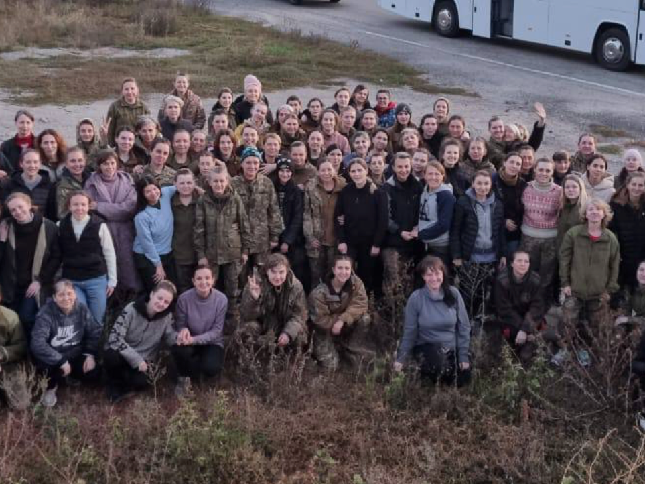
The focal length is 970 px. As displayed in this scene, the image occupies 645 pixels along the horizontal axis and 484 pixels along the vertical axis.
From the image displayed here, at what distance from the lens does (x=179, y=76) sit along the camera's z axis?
11.6 meters

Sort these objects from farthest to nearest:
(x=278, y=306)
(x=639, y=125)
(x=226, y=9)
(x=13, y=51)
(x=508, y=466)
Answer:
(x=226, y=9) → (x=13, y=51) → (x=639, y=125) → (x=278, y=306) → (x=508, y=466)

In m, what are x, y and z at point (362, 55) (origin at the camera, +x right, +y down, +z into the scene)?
(0.87, -4.09, 21.06)

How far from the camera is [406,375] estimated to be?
779 centimetres

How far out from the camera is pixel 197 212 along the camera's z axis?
8343mm

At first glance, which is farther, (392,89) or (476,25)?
(476,25)

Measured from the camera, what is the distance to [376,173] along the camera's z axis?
911cm

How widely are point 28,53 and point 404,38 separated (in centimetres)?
889

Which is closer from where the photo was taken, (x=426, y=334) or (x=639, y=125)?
(x=426, y=334)

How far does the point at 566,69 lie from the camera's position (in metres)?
20.3

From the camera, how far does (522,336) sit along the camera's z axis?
8.13 metres

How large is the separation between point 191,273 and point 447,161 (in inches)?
103

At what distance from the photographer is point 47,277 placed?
7.83m

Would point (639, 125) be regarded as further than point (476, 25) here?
No

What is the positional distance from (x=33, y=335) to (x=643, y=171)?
5.41m

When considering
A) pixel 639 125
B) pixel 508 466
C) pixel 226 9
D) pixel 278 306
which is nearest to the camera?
pixel 508 466

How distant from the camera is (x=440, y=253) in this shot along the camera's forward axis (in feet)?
28.9

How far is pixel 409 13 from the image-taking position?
24.9 metres

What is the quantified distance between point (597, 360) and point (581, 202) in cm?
142

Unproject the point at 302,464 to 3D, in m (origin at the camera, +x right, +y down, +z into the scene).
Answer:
(-0.14, 1.54, 6.89)

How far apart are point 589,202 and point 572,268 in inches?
24.0

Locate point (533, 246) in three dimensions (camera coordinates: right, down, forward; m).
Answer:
(1.87, 0.04, 8.56)

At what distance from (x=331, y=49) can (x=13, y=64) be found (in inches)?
268
